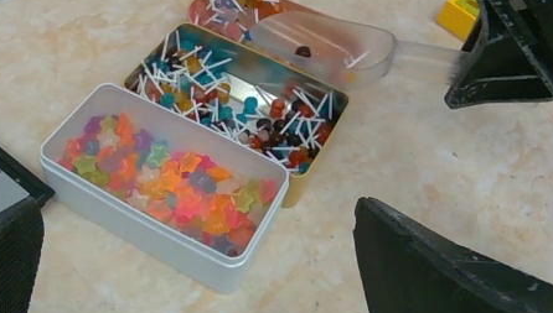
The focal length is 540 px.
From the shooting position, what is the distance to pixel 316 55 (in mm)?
572

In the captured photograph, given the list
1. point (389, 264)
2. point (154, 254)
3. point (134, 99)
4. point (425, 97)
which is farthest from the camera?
point (425, 97)

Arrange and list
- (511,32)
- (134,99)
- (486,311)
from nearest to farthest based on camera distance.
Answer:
(486,311) → (511,32) → (134,99)

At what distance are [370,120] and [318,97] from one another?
7.0cm

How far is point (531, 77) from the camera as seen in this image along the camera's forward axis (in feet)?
1.284

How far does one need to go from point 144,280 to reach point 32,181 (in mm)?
129

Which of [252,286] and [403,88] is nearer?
[252,286]

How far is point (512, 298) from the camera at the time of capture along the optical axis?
87mm

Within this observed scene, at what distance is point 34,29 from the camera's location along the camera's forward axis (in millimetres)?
570

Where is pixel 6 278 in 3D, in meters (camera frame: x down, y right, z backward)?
(0.027, -0.060, -0.112)

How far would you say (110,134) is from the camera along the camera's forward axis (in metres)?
0.477

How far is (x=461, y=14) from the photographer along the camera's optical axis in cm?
65.2

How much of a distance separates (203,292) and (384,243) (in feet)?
1.061

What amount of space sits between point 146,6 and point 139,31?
4.5 centimetres

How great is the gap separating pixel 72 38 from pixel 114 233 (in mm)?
251

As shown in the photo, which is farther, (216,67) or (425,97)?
(425,97)

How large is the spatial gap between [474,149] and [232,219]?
0.267m

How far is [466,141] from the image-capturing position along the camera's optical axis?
573 mm

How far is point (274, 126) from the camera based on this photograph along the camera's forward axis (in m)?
0.526

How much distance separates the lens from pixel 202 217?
0.451m

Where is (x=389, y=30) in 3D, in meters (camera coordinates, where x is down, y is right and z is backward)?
(-0.151, 0.132, -0.660)

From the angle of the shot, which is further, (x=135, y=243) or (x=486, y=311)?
(x=135, y=243)

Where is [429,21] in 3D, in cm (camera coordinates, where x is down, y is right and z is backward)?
(-16.6, 18.4, -68.2)
